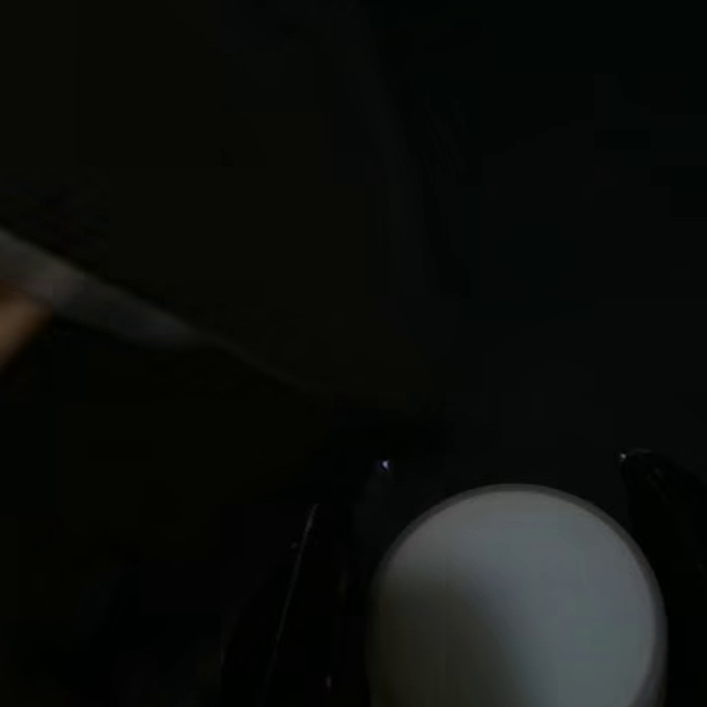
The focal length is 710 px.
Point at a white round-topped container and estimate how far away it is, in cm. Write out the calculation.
Pixel: (521, 639)
Edges: (371, 635), (665, 635)
Size in the image = 665 - 371 = 294 px
Real size ~ 3.3 cm
Distance = focal length * real size / size in the image = 710 * 3.3 / 294 = 8.0 cm
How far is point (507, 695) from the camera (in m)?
0.075
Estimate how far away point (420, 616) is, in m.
0.081
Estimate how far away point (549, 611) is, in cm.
8.1
